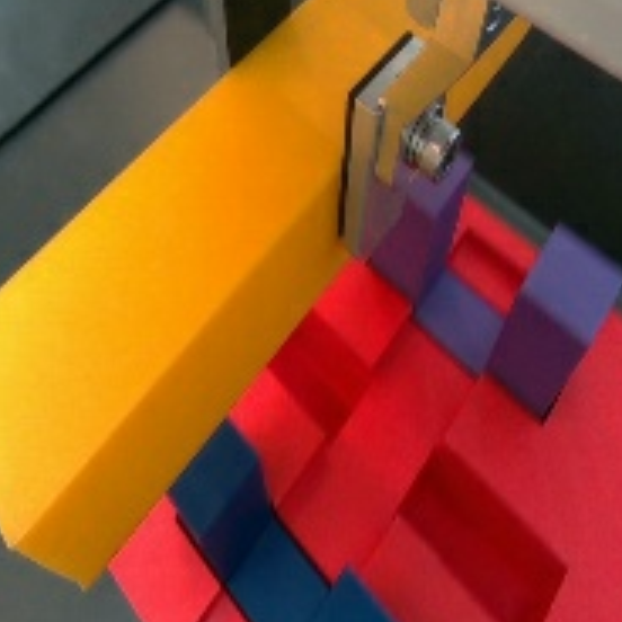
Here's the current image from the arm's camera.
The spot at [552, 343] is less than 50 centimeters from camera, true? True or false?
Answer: True
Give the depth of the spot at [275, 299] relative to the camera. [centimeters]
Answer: ~12.3 centimeters
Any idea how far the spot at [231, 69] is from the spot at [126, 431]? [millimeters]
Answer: ~74 millimeters
